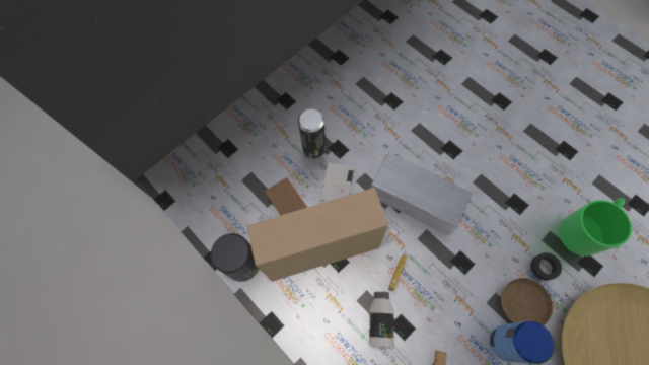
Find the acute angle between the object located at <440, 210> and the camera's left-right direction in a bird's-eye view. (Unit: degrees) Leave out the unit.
30
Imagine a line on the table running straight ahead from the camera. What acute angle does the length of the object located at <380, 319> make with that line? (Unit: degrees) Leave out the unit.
8
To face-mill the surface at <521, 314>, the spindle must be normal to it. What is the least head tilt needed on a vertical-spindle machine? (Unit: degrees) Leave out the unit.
0
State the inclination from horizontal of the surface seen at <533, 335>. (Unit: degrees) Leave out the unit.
0
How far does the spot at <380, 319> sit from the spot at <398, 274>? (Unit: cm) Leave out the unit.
9
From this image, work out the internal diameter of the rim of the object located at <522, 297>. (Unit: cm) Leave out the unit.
9
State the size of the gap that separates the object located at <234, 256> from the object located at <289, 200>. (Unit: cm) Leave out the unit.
8
